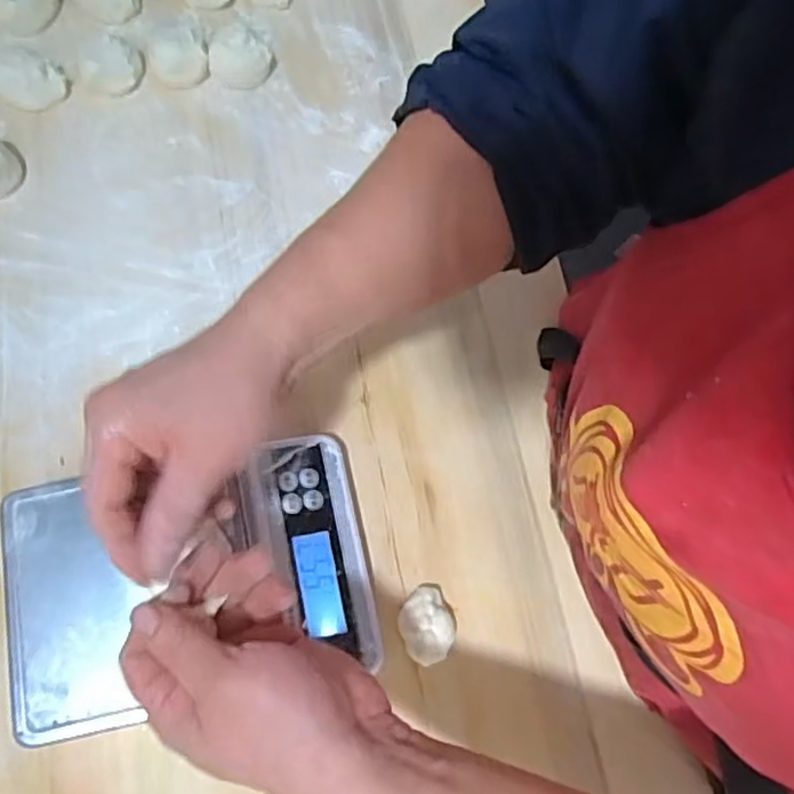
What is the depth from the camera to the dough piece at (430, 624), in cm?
43.8
